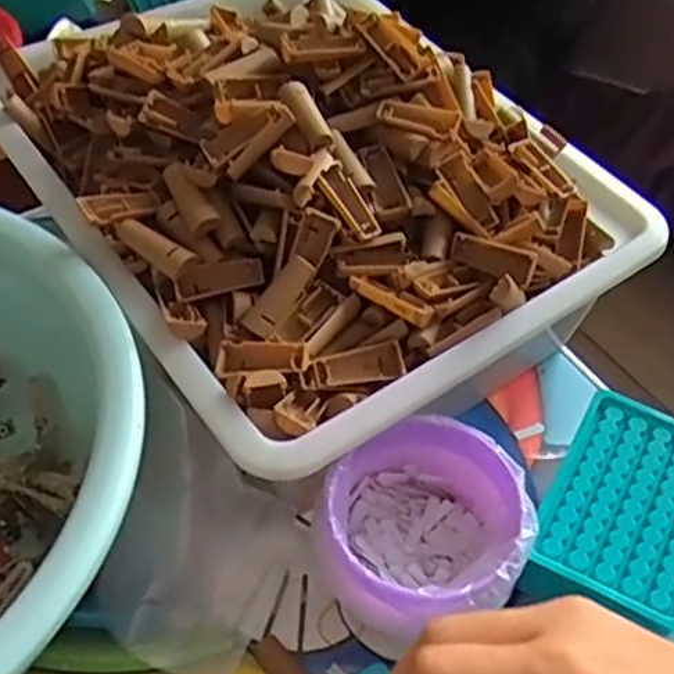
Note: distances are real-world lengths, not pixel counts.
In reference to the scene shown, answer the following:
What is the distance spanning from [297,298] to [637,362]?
0.924 meters

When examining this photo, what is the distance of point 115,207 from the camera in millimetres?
472

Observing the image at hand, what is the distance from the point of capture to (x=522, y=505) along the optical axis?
42.6cm

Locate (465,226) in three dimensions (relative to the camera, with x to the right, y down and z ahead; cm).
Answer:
(7.7, -6.6, 47.8)

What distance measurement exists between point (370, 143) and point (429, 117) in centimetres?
3.9

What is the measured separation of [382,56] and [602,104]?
872mm

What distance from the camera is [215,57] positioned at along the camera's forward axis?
1.665ft

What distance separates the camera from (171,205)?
481 mm

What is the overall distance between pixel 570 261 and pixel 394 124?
0.141 metres

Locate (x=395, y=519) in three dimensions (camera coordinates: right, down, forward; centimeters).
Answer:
(3.6, 11.1, 47.8)

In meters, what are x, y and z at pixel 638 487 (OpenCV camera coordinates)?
(0.179, 0.089, 0.458)

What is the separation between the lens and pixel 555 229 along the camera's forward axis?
0.495m

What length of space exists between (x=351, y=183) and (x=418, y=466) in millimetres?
175

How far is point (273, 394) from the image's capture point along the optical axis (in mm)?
422

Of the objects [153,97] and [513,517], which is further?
[153,97]

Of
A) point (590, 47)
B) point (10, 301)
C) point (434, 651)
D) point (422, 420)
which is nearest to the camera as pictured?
point (434, 651)

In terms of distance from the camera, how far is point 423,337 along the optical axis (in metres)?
0.447

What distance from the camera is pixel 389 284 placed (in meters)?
0.466

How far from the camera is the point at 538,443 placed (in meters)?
0.550

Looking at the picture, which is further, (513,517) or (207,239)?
(207,239)

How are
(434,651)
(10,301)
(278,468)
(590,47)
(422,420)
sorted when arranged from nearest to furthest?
1. (434,651)
2. (278,468)
3. (422,420)
4. (10,301)
5. (590,47)

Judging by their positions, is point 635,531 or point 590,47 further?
point 590,47

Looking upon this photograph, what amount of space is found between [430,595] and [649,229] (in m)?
0.277
